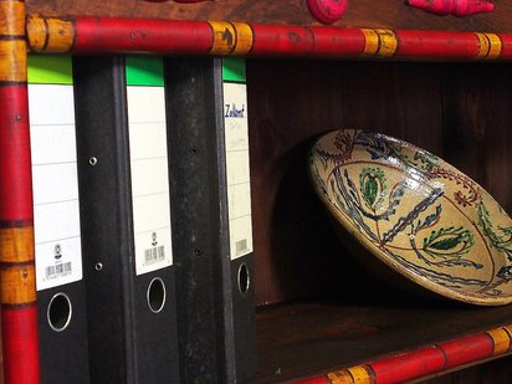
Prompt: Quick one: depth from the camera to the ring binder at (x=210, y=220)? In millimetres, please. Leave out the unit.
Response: 1236

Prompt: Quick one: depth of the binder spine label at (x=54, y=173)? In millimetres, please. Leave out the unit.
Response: 1135

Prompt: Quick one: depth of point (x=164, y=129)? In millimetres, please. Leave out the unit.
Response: 1217

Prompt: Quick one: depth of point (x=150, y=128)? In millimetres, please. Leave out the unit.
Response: 1198

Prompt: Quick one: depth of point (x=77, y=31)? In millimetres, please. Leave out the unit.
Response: 1103

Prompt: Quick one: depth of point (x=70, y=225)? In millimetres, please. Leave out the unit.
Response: 1146

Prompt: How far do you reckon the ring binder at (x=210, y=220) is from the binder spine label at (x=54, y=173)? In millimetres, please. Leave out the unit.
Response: 156

